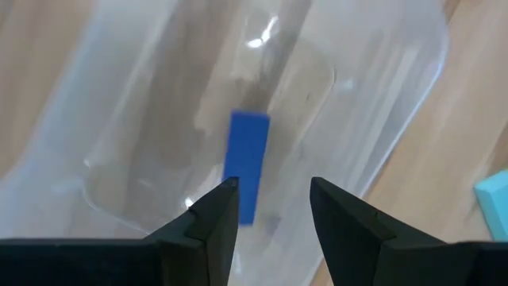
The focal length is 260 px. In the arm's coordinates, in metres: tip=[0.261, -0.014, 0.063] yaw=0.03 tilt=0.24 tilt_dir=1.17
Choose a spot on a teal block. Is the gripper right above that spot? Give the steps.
Teal block: pixel (490, 189)
Where the gripper would land: (262, 162)
Gap right in the picture ≈ 0.187 m
Gap up in the picture ≈ -0.031 m
Picture right, in the arm's axes = (cos(yaw), sin(yaw)) = (cos(0.03), sin(0.03)) = (1.000, 0.030)
Picture up, in the arm's axes = (-sin(yaw), cos(yaw)) = (-0.030, 1.000)
Move = gap right * picture right + gap up * picture up = 0.187 * (1.000, 0.030) + (-0.031) * (-0.030, 1.000) = (0.188, -0.025) m
New position = tip + move = (0.261, -0.014) + (0.188, -0.025) = (0.449, -0.039) m
Length of the move = sqrt(0.188^2 + (-0.025)^2) = 0.190 m
Lined up (within 0.02 m)? 0.190 >= 0.02, so no
